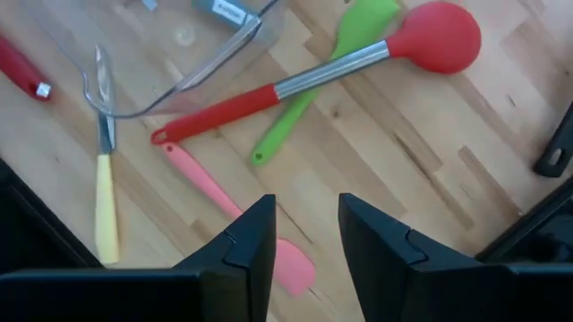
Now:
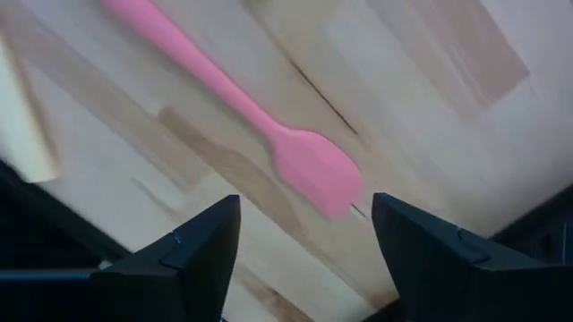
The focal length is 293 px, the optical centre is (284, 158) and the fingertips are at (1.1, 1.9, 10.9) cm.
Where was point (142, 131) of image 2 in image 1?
[179, 233]
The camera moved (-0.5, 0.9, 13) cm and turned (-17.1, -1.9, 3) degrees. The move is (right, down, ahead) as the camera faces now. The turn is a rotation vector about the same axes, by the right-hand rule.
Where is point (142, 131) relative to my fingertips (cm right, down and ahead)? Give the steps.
Match in image 1: (179, 233)
Lens distortion: small
Corrected for the turn = (179, 233) rotated by (17.1, 1.9, -3) degrees = (195, 149)
Disparity in x = 195 - 142 = 53 px
Pixels from centre = 195 - 284 = -89 px
Depth = (focal length * move right - pixels from centre * move ahead) / disparity = (293 * (-0.5) - (-89) * 13) / 53 = (-146.5 - (-1157)) / 53 = 1010.5 / 53 = 19.1 cm
Right of the camera = (x - centre x) * depth / focal length = (142 - 284) * 19.1 / 293 = -9.3 cm
Down from the camera = (y - centre y) * depth / focal length = (131 - 158) * 19.1 / 293 = -1.8 cm
Offset = (right, down, depth) - fingertips = (-9.3, -1.8, 19.1) - (1.1, 1.9, 10.9) = (-10.4, -3.7, 8.2) cm
Between the fingers? no
